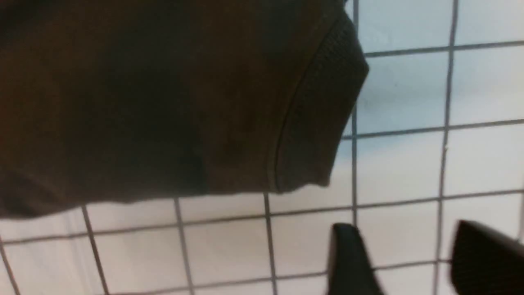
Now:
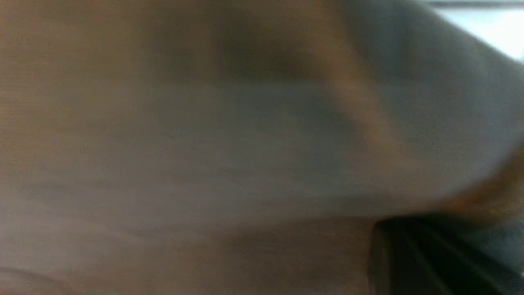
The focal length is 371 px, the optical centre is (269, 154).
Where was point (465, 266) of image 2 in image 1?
on the gripper
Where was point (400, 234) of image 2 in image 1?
on the gripper
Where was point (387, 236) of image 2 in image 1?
on the gripper
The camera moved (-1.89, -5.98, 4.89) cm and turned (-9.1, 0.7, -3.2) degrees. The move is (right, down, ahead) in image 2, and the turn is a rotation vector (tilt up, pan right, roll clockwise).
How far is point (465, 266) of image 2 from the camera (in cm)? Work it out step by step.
Same point in image 1: it moves with the camera, so can't triangulate
Estimated depth ≈ 8.7 cm
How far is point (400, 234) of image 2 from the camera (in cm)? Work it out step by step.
Same point in image 1: it moves with the camera, so can't triangulate
Estimated depth ≈ 10.1 cm
